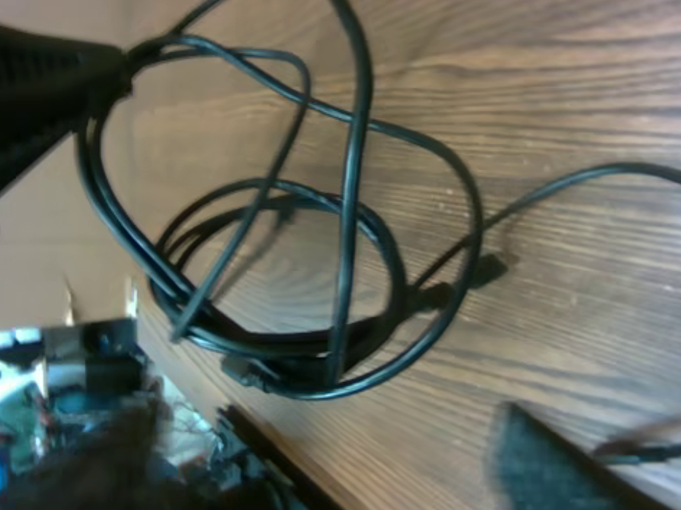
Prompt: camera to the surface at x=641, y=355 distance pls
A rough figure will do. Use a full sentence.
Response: Relative to the camera, the surface at x=641, y=355 sits at a depth of 0.22 m.

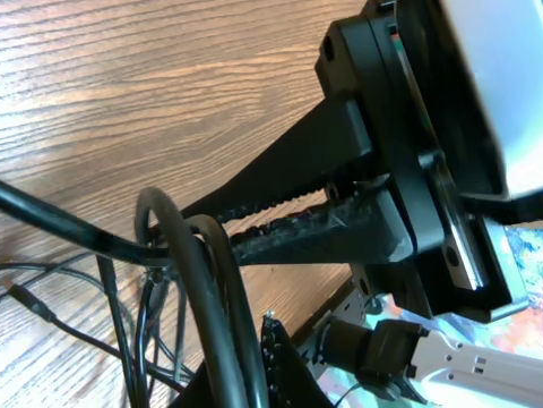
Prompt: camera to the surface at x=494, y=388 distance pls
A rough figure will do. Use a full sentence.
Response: Relative to the camera, the surface at x=494, y=388 sits at a depth of 0.34 m.

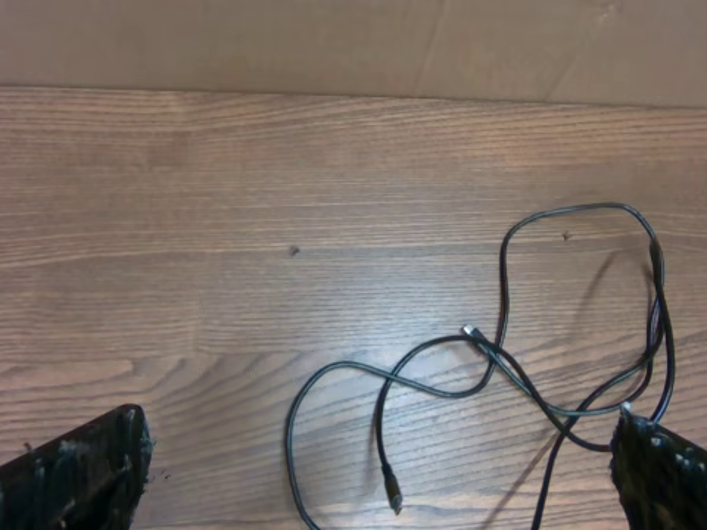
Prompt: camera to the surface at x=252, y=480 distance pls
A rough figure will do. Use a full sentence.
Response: Relative to the camera, the surface at x=252, y=480 sits at a depth of 0.37 m.

